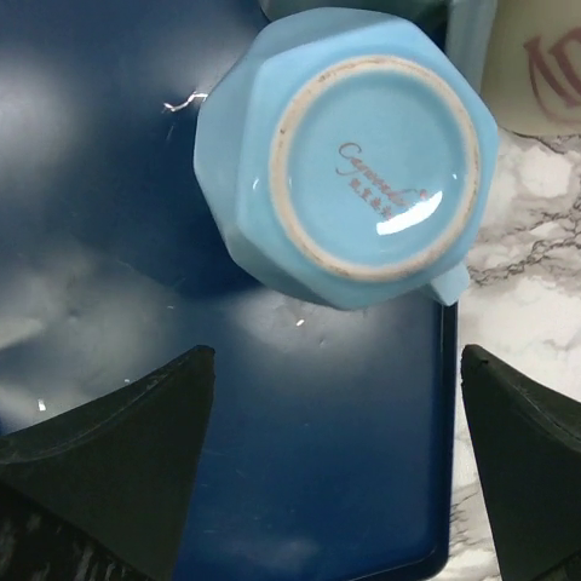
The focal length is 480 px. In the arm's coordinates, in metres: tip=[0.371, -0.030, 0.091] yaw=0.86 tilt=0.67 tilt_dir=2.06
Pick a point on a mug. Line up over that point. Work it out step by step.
Mug: pixel (345, 154)
Going straight down, the gripper lands at: (297, 296)
Gap right in the picture: about -0.005 m (measured in the arm's xy plane; from this camera angle, the point appears right of the landing spot)
Gap up in the picture: about 0.060 m
Picture right, in the arm's axes = (cos(yaw), sin(yaw)) = (cos(0.86), sin(0.86)) = (0.652, 0.758)
Picture up, in the arm's axes = (-sin(yaw), cos(yaw)) = (-0.758, 0.652)
Move = gap right * picture right + gap up * picture up = -0.005 * (0.652, 0.758) + 0.060 * (-0.758, 0.652) = (-0.049, 0.035) m
New position = tip + move = (0.371, -0.030) + (-0.049, 0.035) = (0.322, 0.005) m
Distance to move = sqrt((-0.049)^2 + 0.035^2) = 0.060 m
Lined up already (within 0.02 m)? 0.060 >= 0.02, so no
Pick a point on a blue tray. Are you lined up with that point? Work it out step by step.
Blue tray: pixel (101, 272)
Going straight down, the gripper lands at: (297, 296)
Gap right in the picture: about -0.080 m
Gap up in the picture: about 0.017 m
Picture right, in the arm's axes = (cos(yaw), sin(yaw)) = (cos(0.86), sin(0.86)) = (0.652, 0.758)
Picture up, in the arm's axes = (-sin(yaw), cos(yaw)) = (-0.758, 0.652)
Move = gap right * picture right + gap up * picture up = -0.080 * (0.652, 0.758) + 0.017 * (-0.758, 0.652) = (-0.065, -0.050) m
New position = tip + move = (0.371, -0.030) + (-0.065, -0.050) = (0.306, -0.080) m
Distance to move = sqrt((-0.065)^2 + (-0.050)^2) = 0.082 m
Lined up (within 0.02 m)? 0.082 >= 0.02, so no
